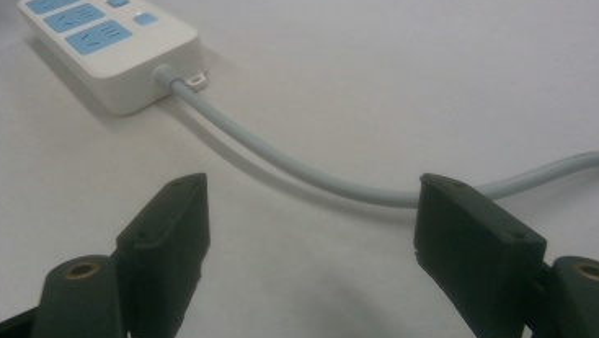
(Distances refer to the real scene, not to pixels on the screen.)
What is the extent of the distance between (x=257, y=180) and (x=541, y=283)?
127 mm

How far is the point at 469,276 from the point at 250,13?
0.271 metres

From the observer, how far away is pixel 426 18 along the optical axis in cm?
27.2

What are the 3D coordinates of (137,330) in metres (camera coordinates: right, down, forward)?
(-0.032, 0.032, 0.067)

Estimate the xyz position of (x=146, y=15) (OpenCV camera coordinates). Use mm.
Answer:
(-104, -104, 234)

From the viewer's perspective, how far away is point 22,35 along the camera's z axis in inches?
11.07

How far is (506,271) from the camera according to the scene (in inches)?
2.74

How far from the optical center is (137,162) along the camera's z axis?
0.186 meters

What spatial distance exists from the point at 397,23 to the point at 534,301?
0.243m

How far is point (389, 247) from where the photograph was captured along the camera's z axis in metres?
0.150

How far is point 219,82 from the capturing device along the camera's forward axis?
9.04 inches

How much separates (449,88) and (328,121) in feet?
0.255

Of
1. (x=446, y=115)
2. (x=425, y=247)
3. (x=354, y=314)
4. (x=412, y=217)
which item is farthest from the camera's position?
(x=446, y=115)

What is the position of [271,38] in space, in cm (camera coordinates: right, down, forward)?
(-2.1, -9.7, 26.3)

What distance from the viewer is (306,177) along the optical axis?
17.2 cm

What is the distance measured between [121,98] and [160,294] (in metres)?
0.167

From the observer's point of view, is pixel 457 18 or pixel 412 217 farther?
pixel 457 18

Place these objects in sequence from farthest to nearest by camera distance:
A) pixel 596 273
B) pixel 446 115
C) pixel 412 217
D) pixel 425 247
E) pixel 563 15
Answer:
pixel 563 15 > pixel 446 115 > pixel 412 217 > pixel 425 247 > pixel 596 273

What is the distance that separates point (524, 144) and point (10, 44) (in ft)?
1.203

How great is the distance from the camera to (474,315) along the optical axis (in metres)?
0.077

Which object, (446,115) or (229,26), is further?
(229,26)

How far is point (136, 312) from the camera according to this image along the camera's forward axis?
0.066m
